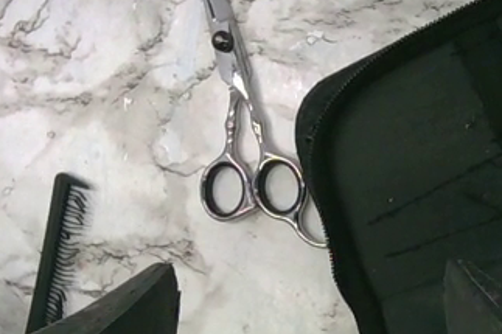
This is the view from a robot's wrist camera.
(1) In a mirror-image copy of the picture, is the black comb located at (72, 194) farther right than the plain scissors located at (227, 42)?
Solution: yes
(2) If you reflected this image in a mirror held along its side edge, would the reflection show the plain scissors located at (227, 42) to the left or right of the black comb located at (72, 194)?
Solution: left
